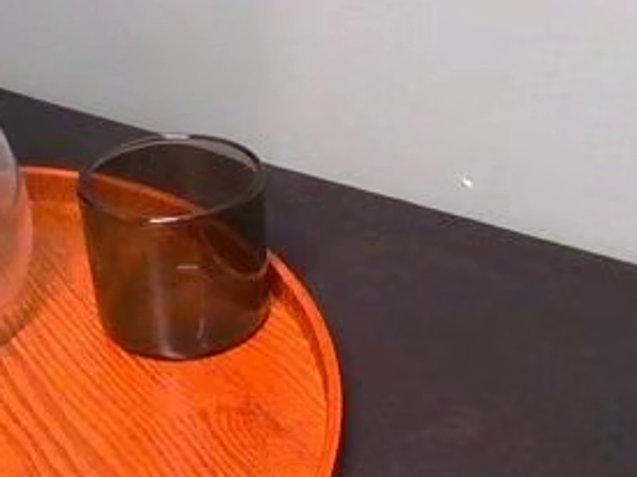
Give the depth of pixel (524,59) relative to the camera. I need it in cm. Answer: Approximately 39.6 cm
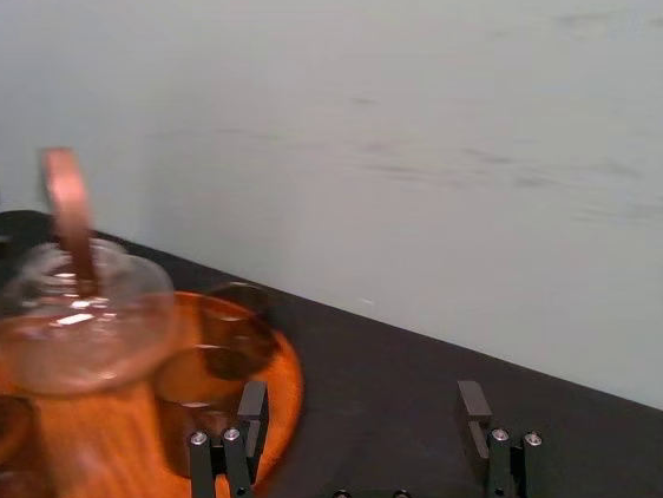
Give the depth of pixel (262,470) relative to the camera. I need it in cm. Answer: Approximately 29.4 cm
